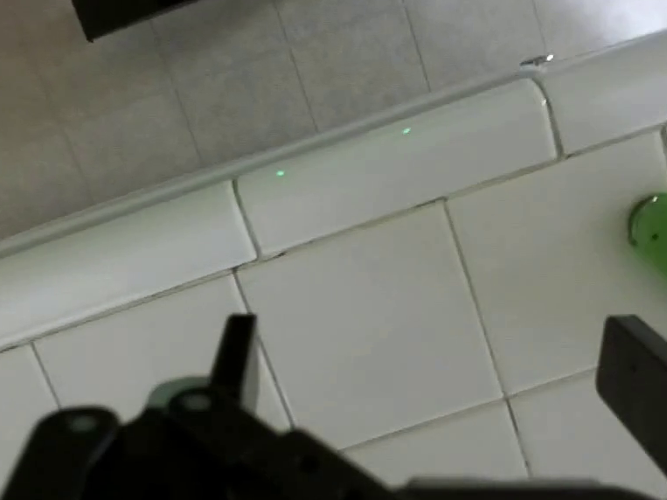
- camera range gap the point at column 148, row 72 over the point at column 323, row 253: 36.2 inches
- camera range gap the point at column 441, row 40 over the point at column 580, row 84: 36.9 inches
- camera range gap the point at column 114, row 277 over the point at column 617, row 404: 6.5 inches
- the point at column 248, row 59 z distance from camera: 49.0 inches
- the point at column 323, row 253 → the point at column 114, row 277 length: 4.1 inches
